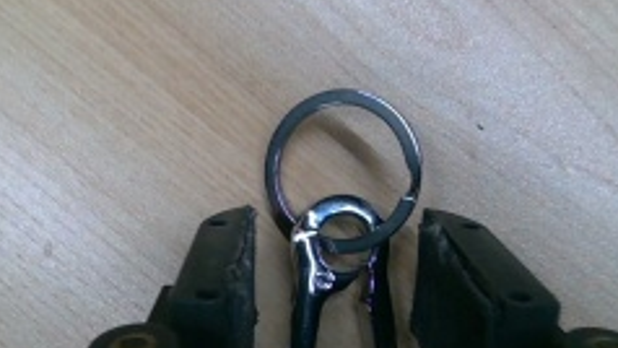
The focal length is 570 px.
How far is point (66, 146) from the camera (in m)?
0.11
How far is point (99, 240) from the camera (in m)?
0.11
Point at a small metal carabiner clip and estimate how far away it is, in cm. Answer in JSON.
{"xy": [323, 281], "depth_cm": 10.6}
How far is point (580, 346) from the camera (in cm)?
6.7
